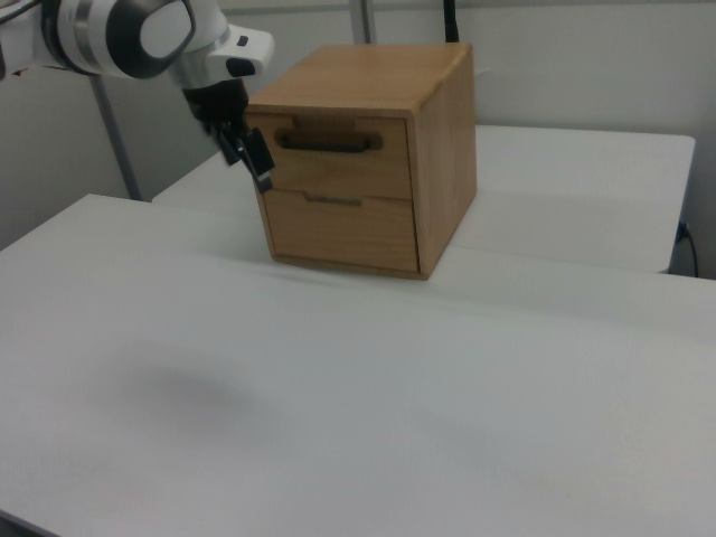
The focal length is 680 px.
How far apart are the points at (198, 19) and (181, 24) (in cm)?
4.6
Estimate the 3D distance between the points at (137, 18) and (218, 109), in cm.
17.9
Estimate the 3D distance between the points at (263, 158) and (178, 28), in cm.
22.0
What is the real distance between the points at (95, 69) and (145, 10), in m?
0.09
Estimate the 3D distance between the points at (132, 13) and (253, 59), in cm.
15.2
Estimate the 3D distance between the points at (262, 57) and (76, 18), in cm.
20.1
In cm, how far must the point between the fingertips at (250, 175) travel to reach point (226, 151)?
5.0
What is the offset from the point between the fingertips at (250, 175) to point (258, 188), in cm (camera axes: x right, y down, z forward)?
1.9, 2.4, -4.1
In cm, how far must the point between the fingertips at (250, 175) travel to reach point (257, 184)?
5.3
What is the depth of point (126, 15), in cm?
66.5
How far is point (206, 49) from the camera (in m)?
0.77
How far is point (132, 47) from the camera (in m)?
0.68
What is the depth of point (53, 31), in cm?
70.1
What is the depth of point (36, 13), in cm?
70.5
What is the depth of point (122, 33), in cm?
66.7
